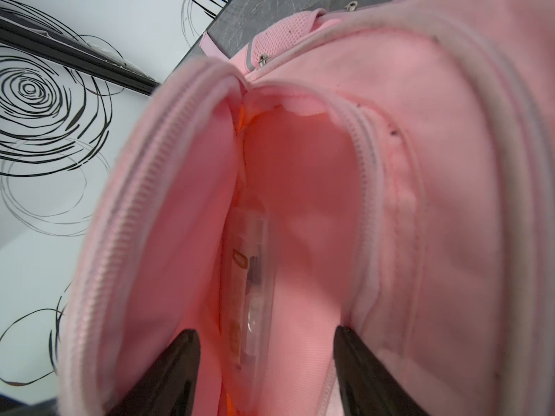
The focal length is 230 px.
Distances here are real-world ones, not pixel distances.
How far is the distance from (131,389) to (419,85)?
117 mm

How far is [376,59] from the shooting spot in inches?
3.19

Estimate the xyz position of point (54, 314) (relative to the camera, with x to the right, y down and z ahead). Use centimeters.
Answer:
(-45.0, 20.1, 44.5)

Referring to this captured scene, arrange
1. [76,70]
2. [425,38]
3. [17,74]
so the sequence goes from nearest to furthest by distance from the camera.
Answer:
[425,38], [17,74], [76,70]

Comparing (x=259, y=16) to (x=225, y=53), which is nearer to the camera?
(x=259, y=16)

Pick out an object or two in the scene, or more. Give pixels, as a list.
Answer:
- clear plastic packet [251,288]

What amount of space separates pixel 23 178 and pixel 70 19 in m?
0.321

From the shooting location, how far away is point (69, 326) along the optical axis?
0.162 ft

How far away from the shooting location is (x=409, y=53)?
74 millimetres

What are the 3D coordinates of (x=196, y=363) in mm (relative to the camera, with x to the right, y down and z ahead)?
(-32, 57, 89)

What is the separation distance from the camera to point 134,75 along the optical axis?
583 mm

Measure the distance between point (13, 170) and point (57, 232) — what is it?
0.134 metres

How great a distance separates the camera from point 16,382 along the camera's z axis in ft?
1.312

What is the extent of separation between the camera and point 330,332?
0.111 m

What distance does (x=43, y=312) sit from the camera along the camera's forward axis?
43.4 centimetres

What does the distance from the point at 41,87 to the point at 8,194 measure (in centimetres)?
22.2

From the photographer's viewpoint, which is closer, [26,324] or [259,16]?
[259,16]

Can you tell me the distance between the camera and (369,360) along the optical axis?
0.074 meters
